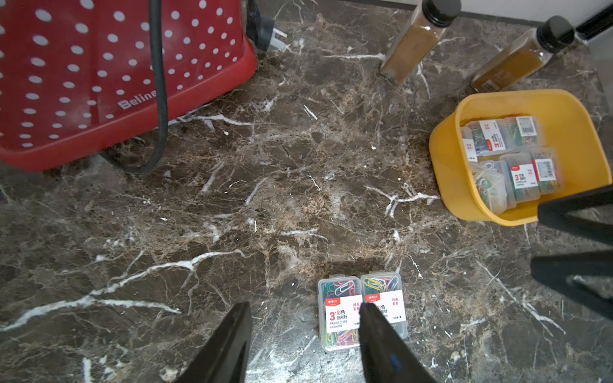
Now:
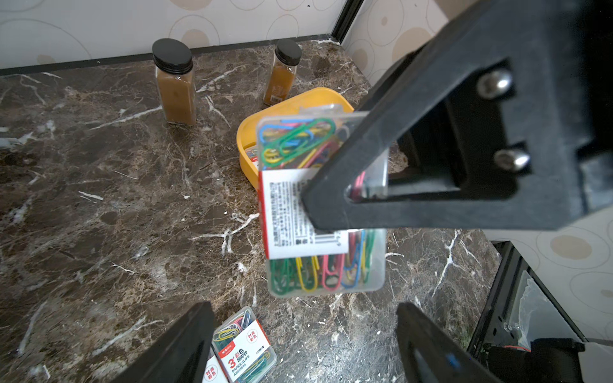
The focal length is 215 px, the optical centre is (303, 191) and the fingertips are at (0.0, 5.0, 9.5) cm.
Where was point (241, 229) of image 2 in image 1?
[407, 202]
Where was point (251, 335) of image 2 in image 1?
[394, 300]
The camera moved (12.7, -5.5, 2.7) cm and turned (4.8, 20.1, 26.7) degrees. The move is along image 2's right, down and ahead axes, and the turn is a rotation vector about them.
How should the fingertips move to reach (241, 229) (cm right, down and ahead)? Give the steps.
In image 1: (407, 202)
Lens distortion: small
With the camera's turn undone = (407, 202) rotated by (-4.8, -20.1, -26.7) degrees = (325, 191)
Parallax in x = 325 − 241 = 84 px
Pixels from centre = 325 − 303 = 22 px
Depth = (focal length × move right − pixels from centre × move ahead) / parallax = (215 × 12.7 − 22 × 2.7) / 84 = (2730.5 − 59.4) / 84 = 2671.1 / 84 = 31.8 cm
Right of the camera ≈ -9.2 cm
Down from the camera ≈ 5.4 cm
Offset = (right, down, depth) − fingertips = (-9.2, 5.4, 31.8) − (0.0, 5.0, 9.5) = (-9.2, 0.4, 22.3) cm
Between the fingers? no
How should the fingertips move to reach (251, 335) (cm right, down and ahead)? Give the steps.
In image 1: (394, 300)
Lens distortion: small
With the camera's turn undone = (394, 300) rotated by (-4.8, -20.1, -26.7) degrees = (357, 276)
Parallax in x = 357 − 251 = 106 px
Pixels from centre = 357 − 303 = 54 px
Depth = (focal length × move right − pixels from centre × move ahead) / parallax = (215 × 12.7 − 54 × 2.7) / 106 = (2730.5 − 145.8) / 106 = 2584.7 / 106 = 24.4 cm
Right of the camera ≈ -5.9 cm
Down from the camera ≈ 15.4 cm
Offset = (right, down, depth) − fingertips = (-5.9, 15.4, 24.4) − (0.0, 5.0, 9.5) = (-5.9, 10.4, 14.9) cm
Between the fingers? no
